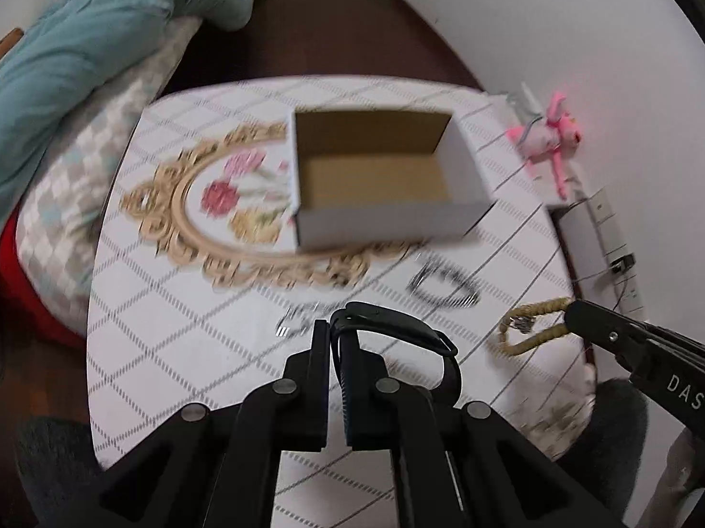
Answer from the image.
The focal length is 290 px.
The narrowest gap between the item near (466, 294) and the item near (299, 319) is 6.1 cm.
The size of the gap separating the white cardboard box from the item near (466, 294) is 1.8 cm.
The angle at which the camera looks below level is 68°.
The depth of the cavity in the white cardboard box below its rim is 6.3 cm.
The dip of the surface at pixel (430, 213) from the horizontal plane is 90°.
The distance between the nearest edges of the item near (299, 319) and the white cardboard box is 4.8 cm.
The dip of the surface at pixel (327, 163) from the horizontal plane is 5°.
